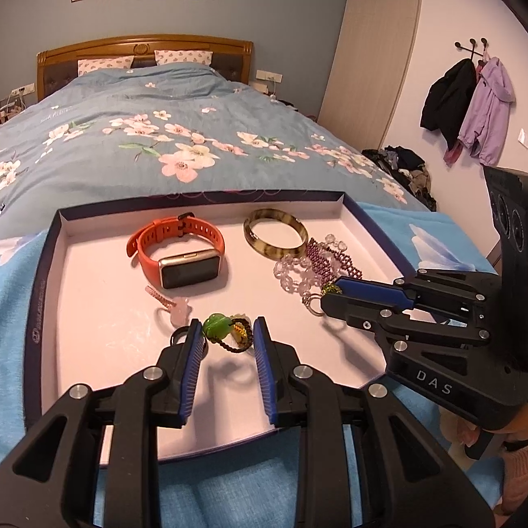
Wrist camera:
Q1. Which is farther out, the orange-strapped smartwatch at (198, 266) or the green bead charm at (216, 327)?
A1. The orange-strapped smartwatch.

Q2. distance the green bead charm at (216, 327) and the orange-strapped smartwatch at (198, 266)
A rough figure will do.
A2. Approx. 6cm.

